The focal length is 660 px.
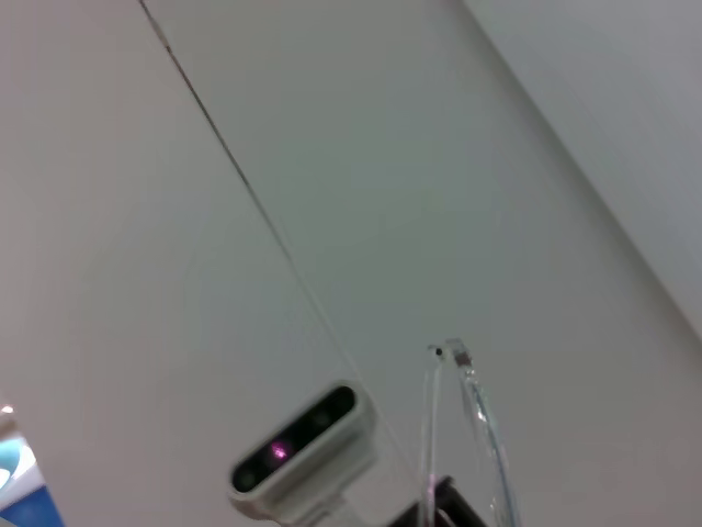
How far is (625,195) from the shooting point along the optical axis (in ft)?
2.45

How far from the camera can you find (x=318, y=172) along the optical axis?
2.644ft

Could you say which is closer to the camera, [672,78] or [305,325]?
[672,78]

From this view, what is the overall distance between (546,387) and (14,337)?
0.63m

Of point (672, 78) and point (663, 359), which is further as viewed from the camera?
point (663, 359)

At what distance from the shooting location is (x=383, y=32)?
2.710 feet

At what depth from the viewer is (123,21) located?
2.741ft

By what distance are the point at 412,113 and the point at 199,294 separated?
33.8cm

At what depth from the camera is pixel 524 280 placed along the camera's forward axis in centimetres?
78.5

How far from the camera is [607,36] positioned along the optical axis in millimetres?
633

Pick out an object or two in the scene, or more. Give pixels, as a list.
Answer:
- glasses (477,407)

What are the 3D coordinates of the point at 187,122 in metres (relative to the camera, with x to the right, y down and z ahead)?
(-0.210, -0.175, 0.818)

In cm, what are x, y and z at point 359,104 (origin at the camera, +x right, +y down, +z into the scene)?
(0.1, -19.7, 81.5)

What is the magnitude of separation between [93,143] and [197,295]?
9.03 inches

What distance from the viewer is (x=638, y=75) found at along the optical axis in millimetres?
621

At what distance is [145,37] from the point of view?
2.730 ft

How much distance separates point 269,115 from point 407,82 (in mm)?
174
